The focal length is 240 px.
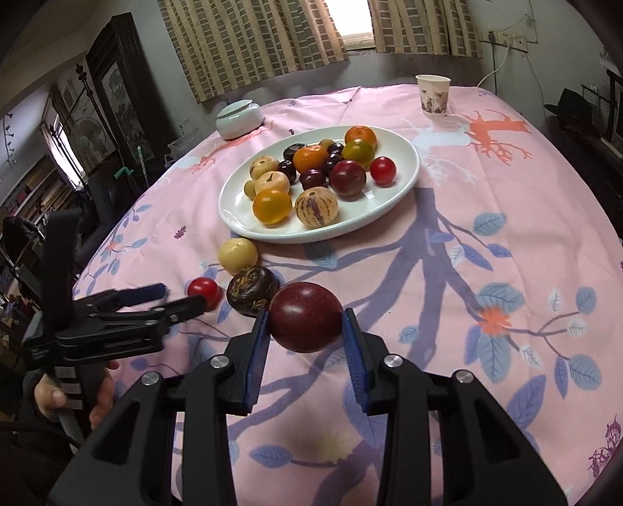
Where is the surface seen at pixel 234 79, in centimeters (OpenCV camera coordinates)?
(-42.1, -96.2, 104.8)

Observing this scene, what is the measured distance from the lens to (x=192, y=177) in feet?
1.580

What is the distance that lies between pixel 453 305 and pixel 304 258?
139mm

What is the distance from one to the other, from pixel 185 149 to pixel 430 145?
1.198 m

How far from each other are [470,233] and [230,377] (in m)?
0.221

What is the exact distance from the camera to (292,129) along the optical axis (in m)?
0.472

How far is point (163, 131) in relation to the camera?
135.8 centimetres

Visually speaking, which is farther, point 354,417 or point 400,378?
point 354,417

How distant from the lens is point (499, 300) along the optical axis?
0.459 ft

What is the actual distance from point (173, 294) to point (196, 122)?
1.608 metres

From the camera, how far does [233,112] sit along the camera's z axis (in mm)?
548

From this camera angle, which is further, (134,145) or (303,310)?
(134,145)

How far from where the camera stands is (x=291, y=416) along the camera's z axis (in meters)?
0.132

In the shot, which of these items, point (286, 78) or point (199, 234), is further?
point (286, 78)

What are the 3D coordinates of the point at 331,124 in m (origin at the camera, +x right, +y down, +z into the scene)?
(0.045, -0.279, 0.474)

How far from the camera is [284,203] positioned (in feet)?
0.833

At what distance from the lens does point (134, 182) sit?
1499 mm

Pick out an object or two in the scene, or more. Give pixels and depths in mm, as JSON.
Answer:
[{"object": "dark red plum", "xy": [305, 323], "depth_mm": 111}, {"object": "desk", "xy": [488, 241], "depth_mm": 179}]
